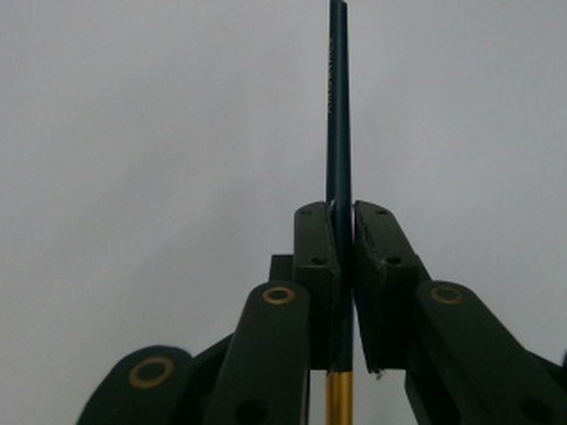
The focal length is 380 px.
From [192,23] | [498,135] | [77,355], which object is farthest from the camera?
[192,23]

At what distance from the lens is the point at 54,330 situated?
14.9 cm

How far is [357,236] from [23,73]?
184mm

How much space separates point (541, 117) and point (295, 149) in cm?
11.3

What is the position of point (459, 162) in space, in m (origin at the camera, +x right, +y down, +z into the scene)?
(0.077, -0.022, 0.163)

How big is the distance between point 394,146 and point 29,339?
165 mm

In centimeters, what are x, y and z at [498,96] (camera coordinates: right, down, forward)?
(9.9, -5.4, 17.2)

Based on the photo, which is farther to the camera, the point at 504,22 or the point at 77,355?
the point at 504,22

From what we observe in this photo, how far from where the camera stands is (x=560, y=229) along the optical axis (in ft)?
0.499

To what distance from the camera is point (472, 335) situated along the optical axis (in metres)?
0.060

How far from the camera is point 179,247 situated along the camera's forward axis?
15.7 cm

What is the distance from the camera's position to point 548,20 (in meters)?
0.183

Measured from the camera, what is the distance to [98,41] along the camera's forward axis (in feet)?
0.619

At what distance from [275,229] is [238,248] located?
0.017m

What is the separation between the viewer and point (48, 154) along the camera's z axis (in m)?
0.171

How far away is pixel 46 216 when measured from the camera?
163mm

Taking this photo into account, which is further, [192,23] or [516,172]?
[192,23]

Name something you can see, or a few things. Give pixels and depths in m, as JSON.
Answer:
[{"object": "slim dark-teal pencil", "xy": [337, 114], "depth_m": 0.093}]
